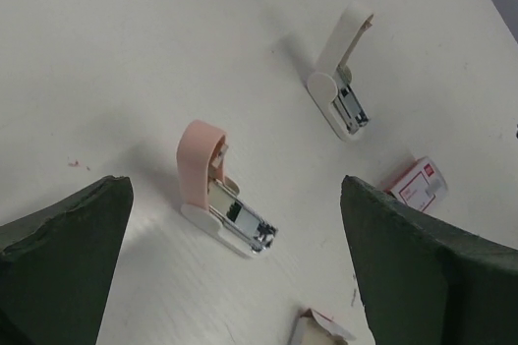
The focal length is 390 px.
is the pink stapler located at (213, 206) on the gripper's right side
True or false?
False.

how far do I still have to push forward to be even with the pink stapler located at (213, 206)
Something like 2.6 cm.

